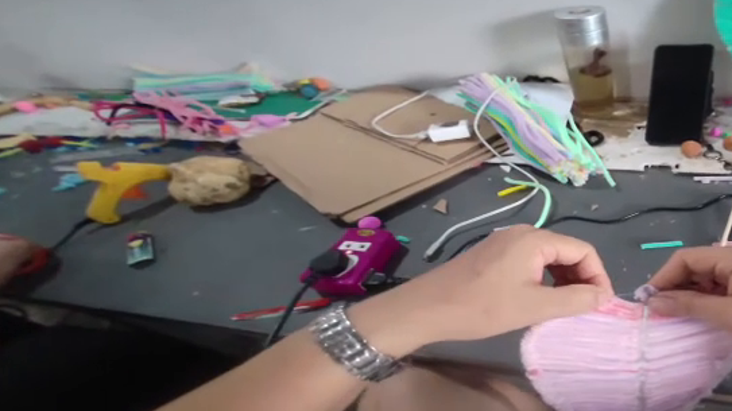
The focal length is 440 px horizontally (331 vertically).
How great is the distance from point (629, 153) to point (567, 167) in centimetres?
10.5

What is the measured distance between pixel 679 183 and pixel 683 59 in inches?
8.49

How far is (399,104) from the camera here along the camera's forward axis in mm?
833

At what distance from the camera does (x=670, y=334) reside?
0.724 ft

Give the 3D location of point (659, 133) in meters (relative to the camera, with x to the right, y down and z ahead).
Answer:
(0.356, -0.141, 0.513)

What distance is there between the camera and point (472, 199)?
589mm

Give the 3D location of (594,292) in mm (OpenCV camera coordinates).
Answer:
(112, 62, 218)

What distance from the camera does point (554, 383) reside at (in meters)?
0.247

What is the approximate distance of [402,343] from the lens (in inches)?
8.87

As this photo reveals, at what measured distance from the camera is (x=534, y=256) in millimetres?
222

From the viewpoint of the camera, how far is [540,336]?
0.807 ft

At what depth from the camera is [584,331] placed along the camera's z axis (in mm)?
238

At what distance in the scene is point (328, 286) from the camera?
0.519 m

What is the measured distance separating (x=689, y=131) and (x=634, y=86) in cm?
17.7

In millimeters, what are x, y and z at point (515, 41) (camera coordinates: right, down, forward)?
(222, -357, 743)
